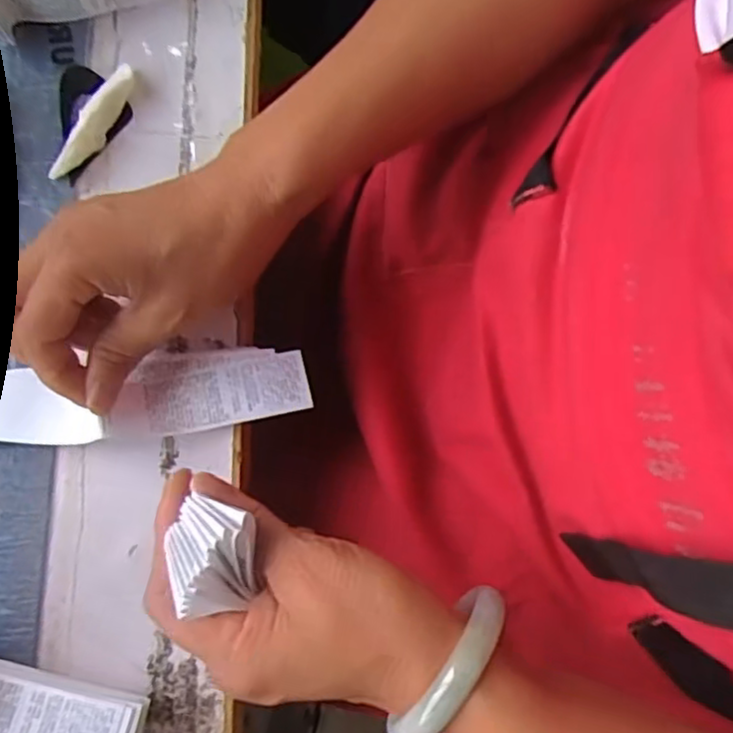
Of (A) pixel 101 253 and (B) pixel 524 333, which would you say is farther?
(B) pixel 524 333

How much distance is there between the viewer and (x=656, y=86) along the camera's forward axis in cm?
26.0

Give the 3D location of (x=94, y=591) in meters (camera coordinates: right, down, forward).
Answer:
(-0.131, 0.108, 0.315)

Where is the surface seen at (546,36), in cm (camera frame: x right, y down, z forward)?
(8.6, -15.8, 31.3)

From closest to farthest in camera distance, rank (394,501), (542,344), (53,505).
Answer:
(542,344)
(53,505)
(394,501)

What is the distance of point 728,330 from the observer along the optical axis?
21.2 centimetres

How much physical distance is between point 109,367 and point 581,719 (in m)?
0.24

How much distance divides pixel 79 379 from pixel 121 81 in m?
0.17

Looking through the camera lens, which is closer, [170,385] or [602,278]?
[602,278]

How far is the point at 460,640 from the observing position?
246mm

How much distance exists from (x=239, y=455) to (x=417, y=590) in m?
0.12

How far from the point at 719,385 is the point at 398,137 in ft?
0.59

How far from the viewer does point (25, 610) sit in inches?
12.25

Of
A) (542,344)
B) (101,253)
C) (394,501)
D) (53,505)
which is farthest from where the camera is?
(394,501)

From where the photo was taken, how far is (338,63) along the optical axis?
29.0cm

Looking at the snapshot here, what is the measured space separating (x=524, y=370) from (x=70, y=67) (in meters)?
0.30

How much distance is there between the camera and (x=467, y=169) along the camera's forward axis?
0.38 metres

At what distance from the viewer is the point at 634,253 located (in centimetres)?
24.8

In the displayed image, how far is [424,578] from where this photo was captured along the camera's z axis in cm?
33.5

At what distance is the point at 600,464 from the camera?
0.27 meters

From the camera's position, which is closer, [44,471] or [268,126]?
[268,126]

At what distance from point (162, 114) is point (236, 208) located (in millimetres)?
133

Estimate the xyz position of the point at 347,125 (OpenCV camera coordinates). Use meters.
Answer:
(-0.008, -0.102, 0.278)
